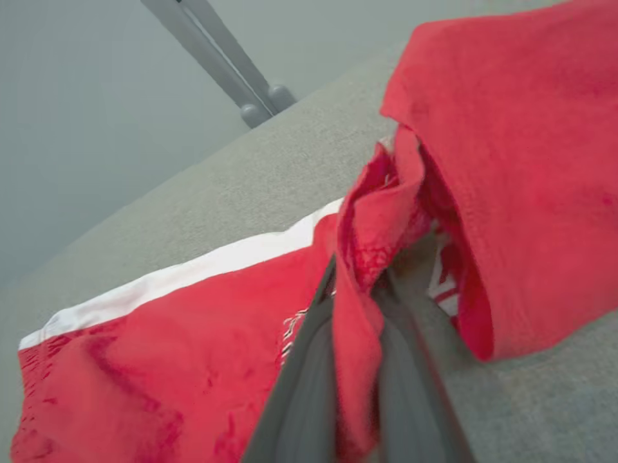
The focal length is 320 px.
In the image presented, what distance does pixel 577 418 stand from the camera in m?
0.107

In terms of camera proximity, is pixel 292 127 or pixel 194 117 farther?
pixel 194 117

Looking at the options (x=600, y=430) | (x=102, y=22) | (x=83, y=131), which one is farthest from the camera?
(x=83, y=131)

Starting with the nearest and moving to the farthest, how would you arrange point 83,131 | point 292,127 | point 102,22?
point 292,127 → point 102,22 → point 83,131

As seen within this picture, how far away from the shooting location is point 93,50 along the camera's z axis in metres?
0.520

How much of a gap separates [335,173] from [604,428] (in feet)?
0.621

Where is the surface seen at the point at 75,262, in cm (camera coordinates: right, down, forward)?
(-24.7, 3.3, 36.1)

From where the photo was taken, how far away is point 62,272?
0.366m

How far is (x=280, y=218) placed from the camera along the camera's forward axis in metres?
0.228

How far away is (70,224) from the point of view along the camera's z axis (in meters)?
0.789

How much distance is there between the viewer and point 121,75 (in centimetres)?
55.7

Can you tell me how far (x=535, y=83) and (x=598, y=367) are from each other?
13.0 cm

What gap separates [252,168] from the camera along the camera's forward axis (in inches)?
10.86

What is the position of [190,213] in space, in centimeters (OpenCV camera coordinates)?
(-10.2, -1.5, 28.9)

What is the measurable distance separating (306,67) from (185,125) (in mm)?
259

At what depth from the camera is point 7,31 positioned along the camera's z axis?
47.8 cm

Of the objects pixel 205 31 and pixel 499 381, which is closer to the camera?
pixel 499 381

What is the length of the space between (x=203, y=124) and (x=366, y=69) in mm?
461

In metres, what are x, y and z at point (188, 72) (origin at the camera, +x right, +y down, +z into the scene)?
(-0.206, -0.275, 0.570)

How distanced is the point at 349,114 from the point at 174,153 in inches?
21.29

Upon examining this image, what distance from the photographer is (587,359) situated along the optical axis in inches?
4.42

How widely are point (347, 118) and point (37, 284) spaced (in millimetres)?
397
